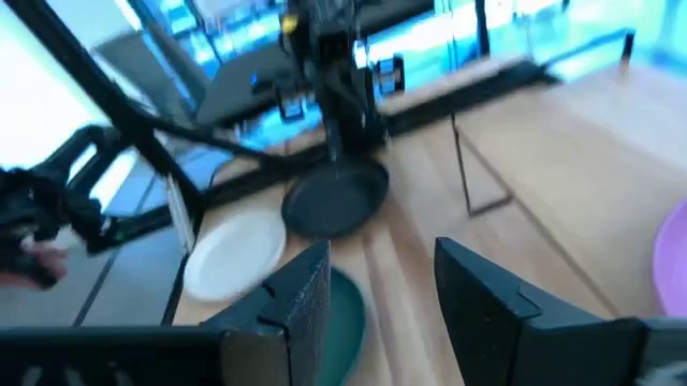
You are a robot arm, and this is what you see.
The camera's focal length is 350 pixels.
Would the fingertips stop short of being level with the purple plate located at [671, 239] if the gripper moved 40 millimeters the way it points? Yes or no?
yes
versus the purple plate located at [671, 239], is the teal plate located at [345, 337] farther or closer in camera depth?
farther
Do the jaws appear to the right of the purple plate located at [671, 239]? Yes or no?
no
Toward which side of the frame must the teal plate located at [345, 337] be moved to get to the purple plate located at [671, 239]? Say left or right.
right
